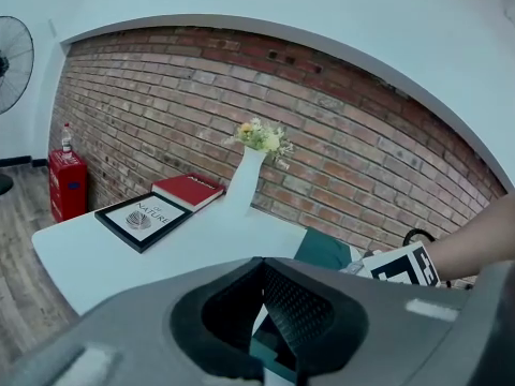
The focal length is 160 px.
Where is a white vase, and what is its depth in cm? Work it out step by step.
Position in the image: (238, 199)
Edges: (231, 178), (256, 186)
Apparent size = √((256 - 231)² + (186 - 178)²) = 26 px
Real size ≈ 8.7 cm
Distance from the camera = focal length · real size / apparent size = 160 · 8.7 / 26 = 53.5 cm
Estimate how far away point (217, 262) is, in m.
0.33
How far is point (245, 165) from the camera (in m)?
0.53
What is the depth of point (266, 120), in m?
0.62
